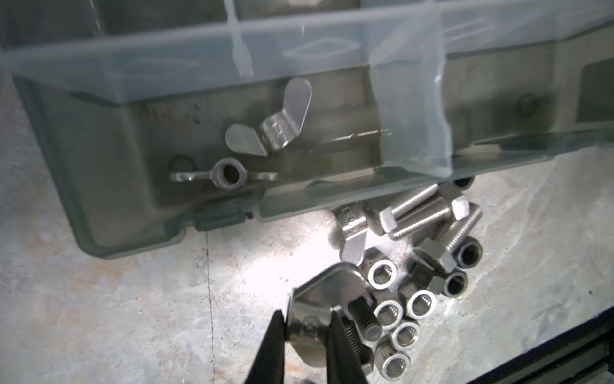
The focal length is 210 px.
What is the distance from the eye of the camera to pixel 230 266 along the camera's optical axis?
145 millimetres

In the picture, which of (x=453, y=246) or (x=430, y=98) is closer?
(x=430, y=98)

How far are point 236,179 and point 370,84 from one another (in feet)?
0.32

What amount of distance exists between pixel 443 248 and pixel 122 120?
0.670 ft

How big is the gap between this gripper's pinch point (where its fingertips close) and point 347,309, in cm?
7.3

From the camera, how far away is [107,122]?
10.6 cm

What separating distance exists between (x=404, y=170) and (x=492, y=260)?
0.13 m

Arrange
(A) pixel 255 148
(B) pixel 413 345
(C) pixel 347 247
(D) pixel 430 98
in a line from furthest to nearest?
(B) pixel 413 345 > (C) pixel 347 247 > (A) pixel 255 148 > (D) pixel 430 98

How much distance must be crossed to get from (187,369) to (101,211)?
12.5 cm

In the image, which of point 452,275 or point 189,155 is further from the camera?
point 452,275

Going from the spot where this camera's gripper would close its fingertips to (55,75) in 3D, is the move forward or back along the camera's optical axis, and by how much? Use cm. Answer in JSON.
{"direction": "back", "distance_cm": 1.7}

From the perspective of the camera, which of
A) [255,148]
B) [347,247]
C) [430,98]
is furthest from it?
[347,247]

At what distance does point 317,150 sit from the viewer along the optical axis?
13.7 cm

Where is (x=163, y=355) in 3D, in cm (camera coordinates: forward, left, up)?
(14.8, 9.6, -10.2)

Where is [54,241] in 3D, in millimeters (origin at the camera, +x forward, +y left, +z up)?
(126, 146, -24)

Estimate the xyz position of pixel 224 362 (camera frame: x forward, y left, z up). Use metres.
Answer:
(0.157, 0.057, -0.113)

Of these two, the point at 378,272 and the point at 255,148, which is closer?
the point at 255,148

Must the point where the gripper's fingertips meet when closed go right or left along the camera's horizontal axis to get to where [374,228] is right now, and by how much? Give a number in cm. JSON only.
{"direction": "right", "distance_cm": 4.8}

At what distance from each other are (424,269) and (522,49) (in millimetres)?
156

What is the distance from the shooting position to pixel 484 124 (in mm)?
153

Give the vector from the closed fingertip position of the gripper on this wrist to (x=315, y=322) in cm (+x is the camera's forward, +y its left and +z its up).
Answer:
(-1.1, -0.6, 0.6)

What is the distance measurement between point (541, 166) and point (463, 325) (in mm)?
136

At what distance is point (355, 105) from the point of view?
0.13 m

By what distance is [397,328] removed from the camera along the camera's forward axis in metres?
0.16

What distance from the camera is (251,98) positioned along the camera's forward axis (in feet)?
0.41

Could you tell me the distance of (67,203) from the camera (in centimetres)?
8.1

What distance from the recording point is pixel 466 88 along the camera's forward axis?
5.76 inches
